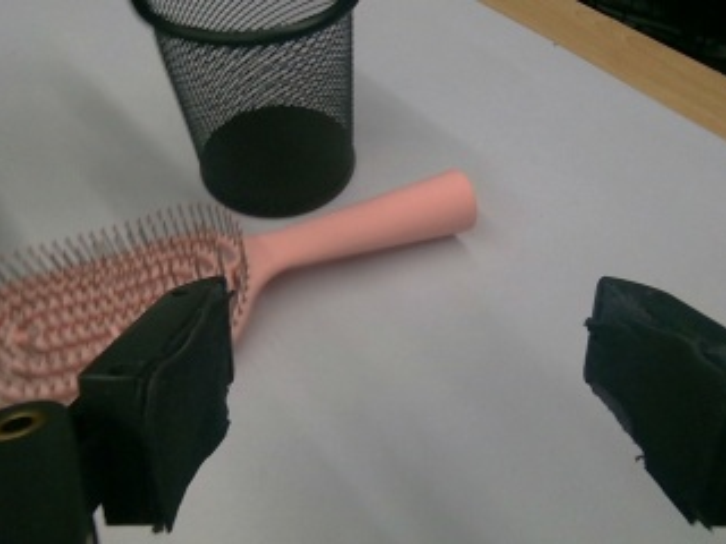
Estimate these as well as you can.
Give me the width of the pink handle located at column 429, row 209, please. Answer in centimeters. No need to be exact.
About 2 centimeters, judging by the image.

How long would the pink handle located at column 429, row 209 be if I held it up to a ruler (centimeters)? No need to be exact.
Roughly 9 centimeters at its longest.

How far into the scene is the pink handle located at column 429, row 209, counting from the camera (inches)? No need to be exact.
9 inches.

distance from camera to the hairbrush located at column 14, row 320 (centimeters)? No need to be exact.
The depth is 20 centimeters.

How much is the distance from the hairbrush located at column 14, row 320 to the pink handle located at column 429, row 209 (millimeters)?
I get 178 millimeters.

